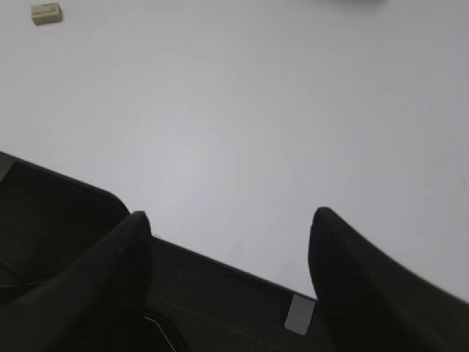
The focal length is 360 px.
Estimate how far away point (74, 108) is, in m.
0.376
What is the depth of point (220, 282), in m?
0.951
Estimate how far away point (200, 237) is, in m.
0.323
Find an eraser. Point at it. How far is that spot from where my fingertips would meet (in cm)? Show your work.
Where the fingertips would meet: at (232, 238), depth ~ 12.1 cm
Eraser: at (46, 12), depth ~ 42.0 cm
Forward = object depth - fingertip depth = 42.0 - 12.1 = 29.9 cm
Right of the fingertips ~ -21.8 cm
Down from the fingertips ~ -20.0 cm
Distance = sqrt(forward**2 + right**2 + down**2) = sqrt(29.9**2 + (-21.8)**2 + (-20.0)**2) = 42.1 cm
